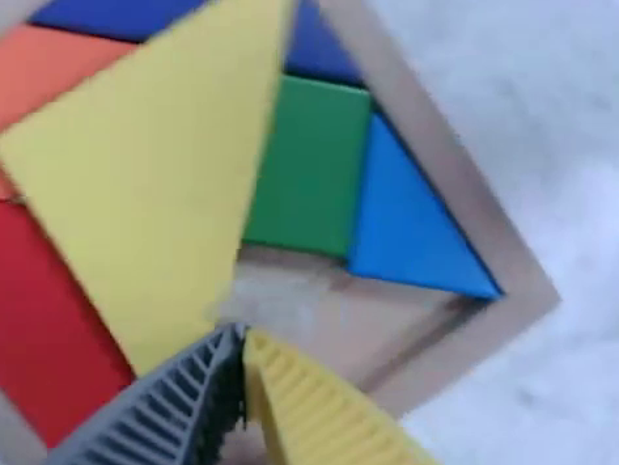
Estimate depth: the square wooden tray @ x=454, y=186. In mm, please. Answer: Depth: 127 mm.
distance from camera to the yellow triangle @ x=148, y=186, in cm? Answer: Somewhere near 11.9 cm.
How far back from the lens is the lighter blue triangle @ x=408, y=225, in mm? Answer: It's 126 mm away.
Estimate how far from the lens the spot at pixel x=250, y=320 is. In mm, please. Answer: Looks like 131 mm.
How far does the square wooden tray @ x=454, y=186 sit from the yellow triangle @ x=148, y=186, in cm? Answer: Looks like 6.4 cm.
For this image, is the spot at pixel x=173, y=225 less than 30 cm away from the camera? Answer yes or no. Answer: yes
